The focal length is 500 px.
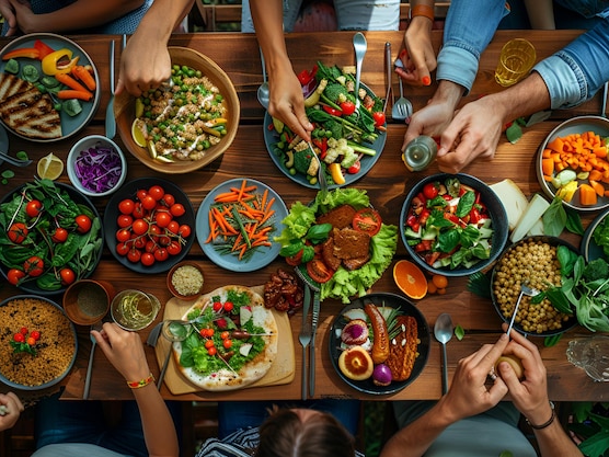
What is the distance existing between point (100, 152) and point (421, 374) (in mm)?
1706

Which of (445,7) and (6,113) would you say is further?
(445,7)

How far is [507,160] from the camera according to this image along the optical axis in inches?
87.0

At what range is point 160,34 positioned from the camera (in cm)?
202

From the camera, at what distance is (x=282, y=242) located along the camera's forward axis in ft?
6.88

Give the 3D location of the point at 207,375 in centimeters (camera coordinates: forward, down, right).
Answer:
(215, 64, -42)

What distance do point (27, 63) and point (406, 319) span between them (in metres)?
2.02

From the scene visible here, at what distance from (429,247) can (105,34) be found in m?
1.85

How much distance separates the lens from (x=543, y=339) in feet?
7.12

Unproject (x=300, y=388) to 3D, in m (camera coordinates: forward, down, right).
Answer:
(2.19, 0.71, -0.02)

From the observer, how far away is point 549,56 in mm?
2202

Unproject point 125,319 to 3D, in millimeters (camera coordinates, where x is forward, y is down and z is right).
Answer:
(2166, 396, -781)

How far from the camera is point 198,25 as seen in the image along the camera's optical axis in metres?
3.11

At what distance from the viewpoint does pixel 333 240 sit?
2.08 m

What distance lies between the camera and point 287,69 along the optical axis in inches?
80.0

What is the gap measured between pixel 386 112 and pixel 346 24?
63 cm

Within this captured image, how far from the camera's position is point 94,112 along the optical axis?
2.19 metres

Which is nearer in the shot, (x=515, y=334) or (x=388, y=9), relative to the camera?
(x=515, y=334)

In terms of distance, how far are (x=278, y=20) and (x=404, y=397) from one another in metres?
1.69

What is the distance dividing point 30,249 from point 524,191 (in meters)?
2.15

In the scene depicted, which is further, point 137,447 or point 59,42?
point 137,447
